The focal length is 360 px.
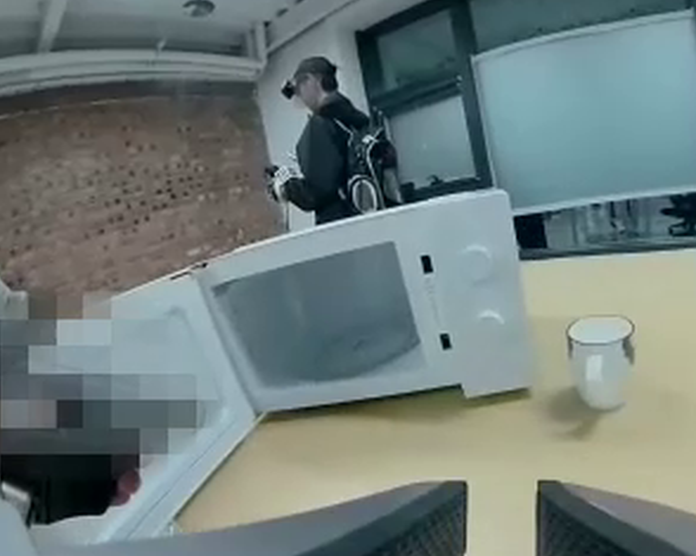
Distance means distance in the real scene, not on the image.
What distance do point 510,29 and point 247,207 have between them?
2.66 meters

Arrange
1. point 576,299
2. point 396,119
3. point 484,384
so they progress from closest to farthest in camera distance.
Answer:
1. point 484,384
2. point 576,299
3. point 396,119

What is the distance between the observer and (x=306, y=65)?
1723 millimetres

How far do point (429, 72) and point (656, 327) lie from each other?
2949 mm

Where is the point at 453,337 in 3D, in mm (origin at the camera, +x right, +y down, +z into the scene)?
(119, 69, 405)

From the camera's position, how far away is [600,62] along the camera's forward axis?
70.49 inches

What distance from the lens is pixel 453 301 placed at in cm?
39.4

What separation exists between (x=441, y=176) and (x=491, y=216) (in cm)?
269.8

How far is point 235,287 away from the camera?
59.2 cm

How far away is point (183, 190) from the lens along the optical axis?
10.254ft

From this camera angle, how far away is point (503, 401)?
39.4 cm

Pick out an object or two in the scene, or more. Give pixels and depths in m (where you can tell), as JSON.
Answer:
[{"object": "windows", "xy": [429, 138]}, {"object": "cup", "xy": [597, 363], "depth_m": 0.283}]

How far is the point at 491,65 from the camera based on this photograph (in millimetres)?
2326

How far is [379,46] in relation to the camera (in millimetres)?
3016

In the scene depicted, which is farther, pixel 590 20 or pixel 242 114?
pixel 242 114

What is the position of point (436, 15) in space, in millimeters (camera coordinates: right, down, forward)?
(527, -2132, 2584)

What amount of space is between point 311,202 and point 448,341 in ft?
4.77

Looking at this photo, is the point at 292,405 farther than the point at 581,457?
Yes
